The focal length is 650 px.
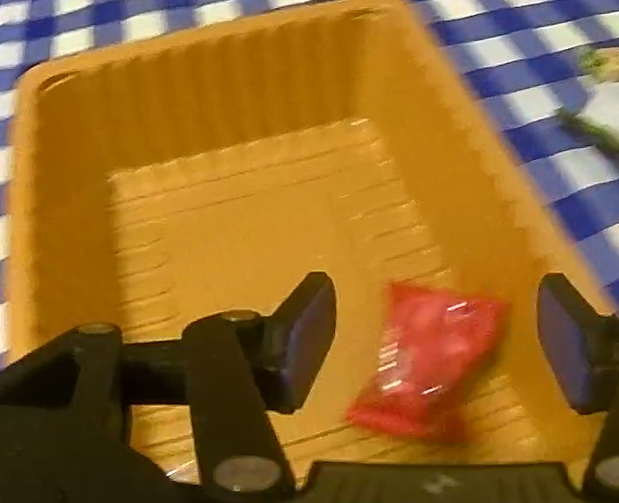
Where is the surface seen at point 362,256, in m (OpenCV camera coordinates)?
(0.025, 0.002, 0.316)

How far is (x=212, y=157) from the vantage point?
0.361 m

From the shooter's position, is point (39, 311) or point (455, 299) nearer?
point (39, 311)

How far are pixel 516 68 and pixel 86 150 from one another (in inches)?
10.47

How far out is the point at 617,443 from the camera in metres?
0.066

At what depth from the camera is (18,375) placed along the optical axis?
0.089m

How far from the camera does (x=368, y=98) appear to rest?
35.9 centimetres

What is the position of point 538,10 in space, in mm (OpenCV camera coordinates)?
(161, -170, 421)

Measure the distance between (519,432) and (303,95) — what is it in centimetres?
21.1

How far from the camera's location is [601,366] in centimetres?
9.6

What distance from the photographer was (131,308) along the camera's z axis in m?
0.308

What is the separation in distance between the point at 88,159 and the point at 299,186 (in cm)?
11.6

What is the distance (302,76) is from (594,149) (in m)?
0.171

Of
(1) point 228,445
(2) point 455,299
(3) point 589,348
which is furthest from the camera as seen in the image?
(2) point 455,299

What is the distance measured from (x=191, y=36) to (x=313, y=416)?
0.648ft

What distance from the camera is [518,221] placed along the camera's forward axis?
24.7 cm

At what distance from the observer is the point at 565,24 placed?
411 millimetres

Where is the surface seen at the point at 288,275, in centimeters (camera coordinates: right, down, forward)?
(-1.0, 1.2, 31.4)

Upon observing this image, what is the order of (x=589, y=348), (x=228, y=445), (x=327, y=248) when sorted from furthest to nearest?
(x=327, y=248) > (x=589, y=348) > (x=228, y=445)

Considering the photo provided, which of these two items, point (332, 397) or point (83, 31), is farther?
point (83, 31)

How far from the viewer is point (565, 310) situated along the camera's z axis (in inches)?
4.50

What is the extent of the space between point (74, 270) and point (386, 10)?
207mm

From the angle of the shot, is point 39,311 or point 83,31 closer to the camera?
point 39,311
